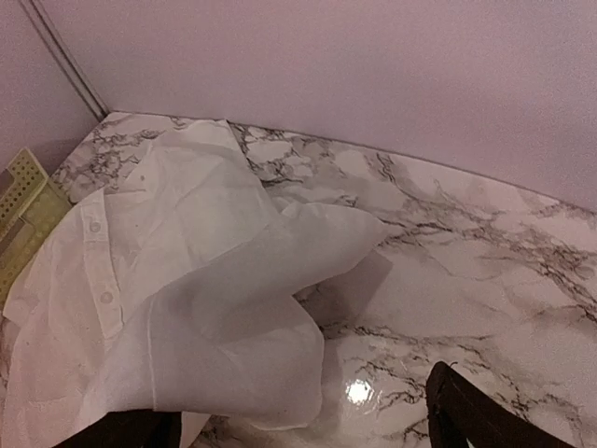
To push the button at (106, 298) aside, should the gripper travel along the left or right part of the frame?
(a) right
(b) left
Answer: b
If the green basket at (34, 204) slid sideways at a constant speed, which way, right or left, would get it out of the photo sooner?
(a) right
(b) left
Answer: b
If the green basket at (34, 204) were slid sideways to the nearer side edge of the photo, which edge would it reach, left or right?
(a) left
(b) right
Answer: a
